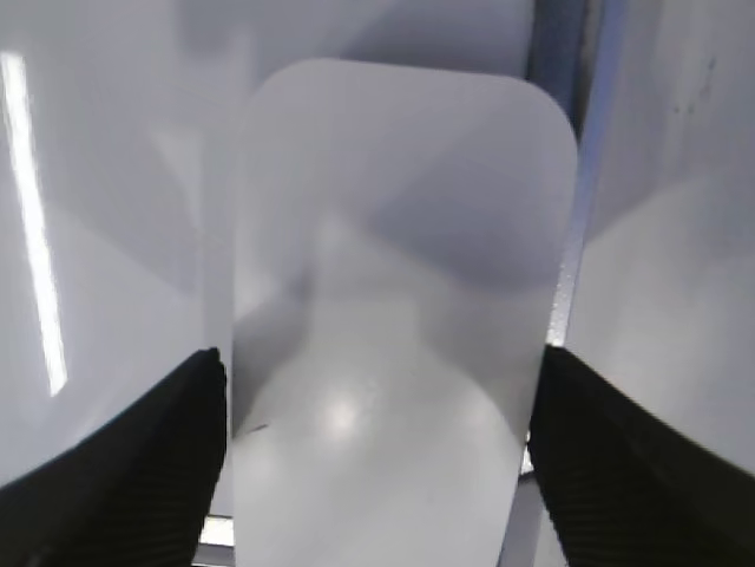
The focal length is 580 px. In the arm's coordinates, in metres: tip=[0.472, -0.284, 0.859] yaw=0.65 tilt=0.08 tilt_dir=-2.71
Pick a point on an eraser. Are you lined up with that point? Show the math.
Eraser: at (395, 297)
Going straight down, the gripper lands at: (374, 383)
Gap right in the image ≈ 0.005 m
Gap up in the image ≈ 0.024 m
Image right, in the arm's axes = (cos(yaw), sin(yaw)) = (cos(0.65), sin(0.65)) = (0.796, 0.605)
Image up, in the arm's axes = (-sin(yaw), cos(yaw)) = (-0.605, 0.796)
Move = gap right * image right + gap up * image up = 0.005 * (0.796, 0.605) + 0.024 * (-0.605, 0.796) = (-0.011, 0.022) m
Target = tip + move = (0.472, -0.284) + (-0.011, 0.022) = (0.461, -0.262) m
Length of the move = sqrt((-0.011)^2 + 0.022^2) = 0.025 m
Lined up (within 0.02 m)? 0.025 >= 0.02, so no
